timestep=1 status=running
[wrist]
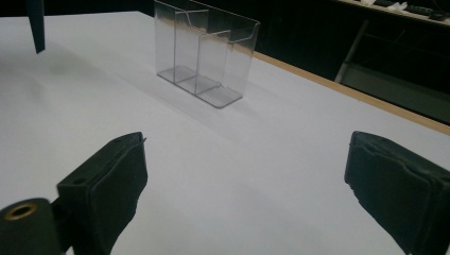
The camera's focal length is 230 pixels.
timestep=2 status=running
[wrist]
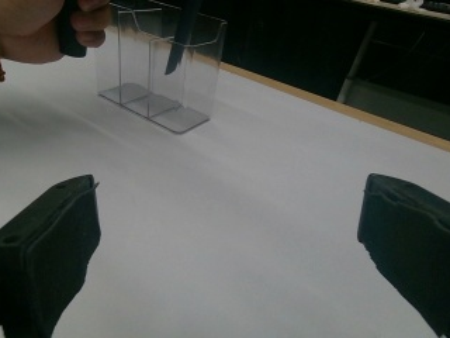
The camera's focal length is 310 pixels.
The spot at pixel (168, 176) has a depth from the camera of 9.8 inches.
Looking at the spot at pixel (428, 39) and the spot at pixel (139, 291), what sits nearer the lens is the spot at pixel (139, 291).
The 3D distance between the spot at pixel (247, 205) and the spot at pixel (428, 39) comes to 65.5 inches.
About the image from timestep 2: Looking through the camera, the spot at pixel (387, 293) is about 7.8 inches away.
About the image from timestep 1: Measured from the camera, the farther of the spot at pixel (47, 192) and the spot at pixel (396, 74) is the spot at pixel (396, 74).
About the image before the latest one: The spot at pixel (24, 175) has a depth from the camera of 7.0 inches.
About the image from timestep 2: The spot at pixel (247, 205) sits 9.4 inches from the camera.
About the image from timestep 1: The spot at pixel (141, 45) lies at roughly 17.2 inches from the camera.
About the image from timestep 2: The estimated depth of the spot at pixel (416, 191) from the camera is 3.2 inches.
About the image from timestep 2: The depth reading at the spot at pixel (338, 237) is 9.0 inches.
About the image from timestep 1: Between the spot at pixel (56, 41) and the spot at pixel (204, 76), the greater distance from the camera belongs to the spot at pixel (56, 41).
